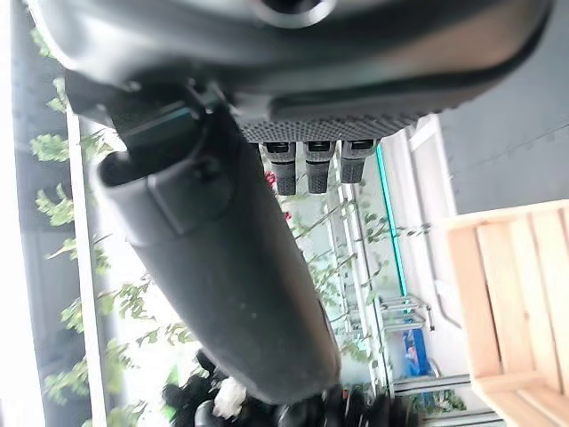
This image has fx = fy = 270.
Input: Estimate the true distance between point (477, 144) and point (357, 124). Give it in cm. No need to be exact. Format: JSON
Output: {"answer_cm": 68}
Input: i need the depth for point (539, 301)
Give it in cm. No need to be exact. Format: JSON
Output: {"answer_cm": 48}
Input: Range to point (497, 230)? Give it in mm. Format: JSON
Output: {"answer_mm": 530}
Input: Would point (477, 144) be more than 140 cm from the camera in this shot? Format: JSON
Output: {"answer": false}
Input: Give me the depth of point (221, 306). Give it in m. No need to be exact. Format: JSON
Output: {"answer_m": 0.07}
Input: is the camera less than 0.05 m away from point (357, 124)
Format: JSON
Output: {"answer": false}
